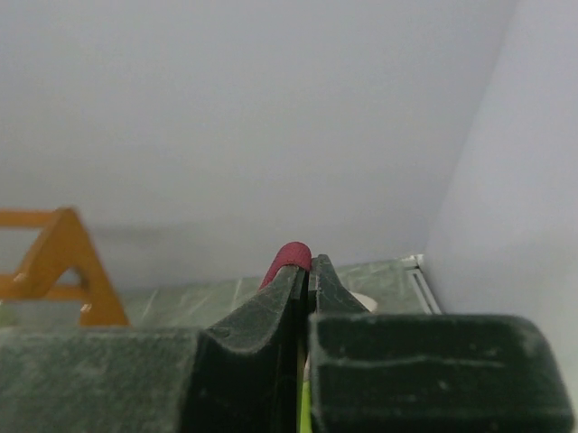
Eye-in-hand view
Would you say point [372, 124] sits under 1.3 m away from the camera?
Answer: Yes
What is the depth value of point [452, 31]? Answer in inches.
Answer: 19.8 in
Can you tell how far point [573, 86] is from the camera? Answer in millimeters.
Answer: 415 mm
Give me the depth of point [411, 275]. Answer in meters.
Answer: 0.781 m
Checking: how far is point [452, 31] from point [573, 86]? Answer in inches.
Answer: 6.7 in
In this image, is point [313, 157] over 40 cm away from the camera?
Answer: Yes
